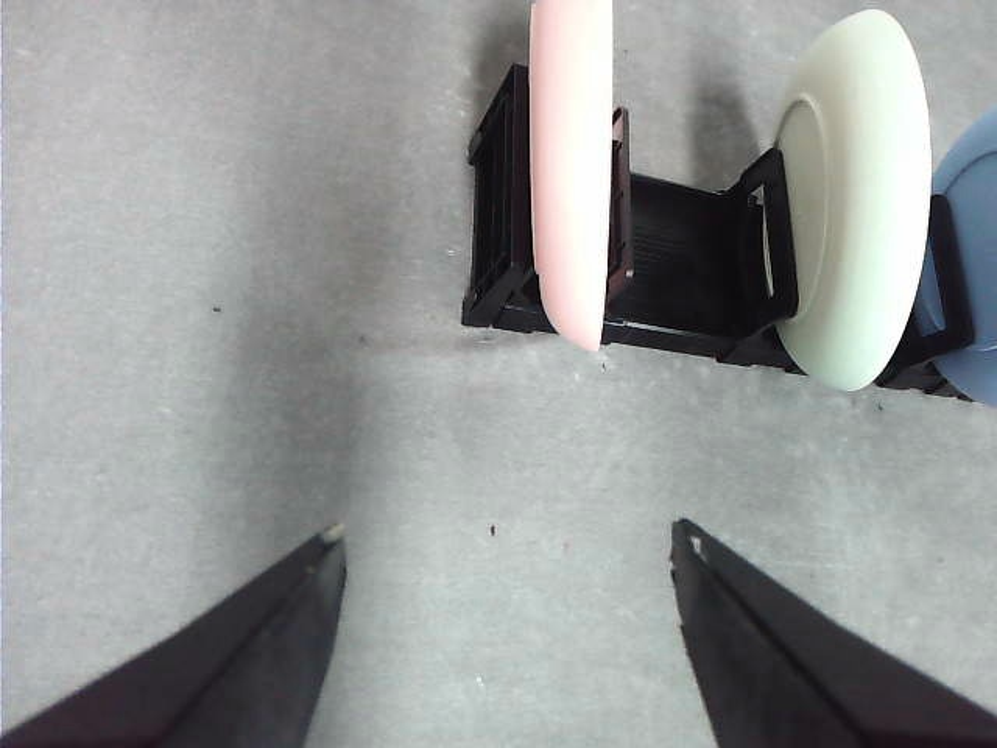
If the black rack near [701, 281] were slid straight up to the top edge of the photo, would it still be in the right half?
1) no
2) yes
2
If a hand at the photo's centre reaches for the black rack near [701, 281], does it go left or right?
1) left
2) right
2
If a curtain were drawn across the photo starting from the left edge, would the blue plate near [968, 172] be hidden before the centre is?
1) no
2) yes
1
